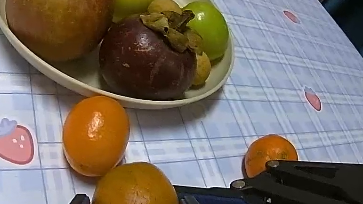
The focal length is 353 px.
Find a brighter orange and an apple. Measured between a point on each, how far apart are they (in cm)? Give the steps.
Brighter orange: pixel (96, 134), depth ≈ 16.9 cm
Apple: pixel (58, 9), depth ≈ 17.5 cm
Offset across the image ≈ 6.8 cm
Depth offset = 17.5 - 16.9 = 0.6 cm
Total distance = sqrt(offset across the image^2 + depth offset^2) = sqrt(6.8^2 + 0.6^2) = 6.8 cm
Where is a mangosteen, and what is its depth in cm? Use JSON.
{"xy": [147, 61], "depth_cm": 18.8}
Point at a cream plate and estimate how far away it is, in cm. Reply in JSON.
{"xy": [54, 72], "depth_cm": 18.5}
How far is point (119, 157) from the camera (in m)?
0.176
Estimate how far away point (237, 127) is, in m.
0.258
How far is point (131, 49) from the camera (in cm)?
18.8
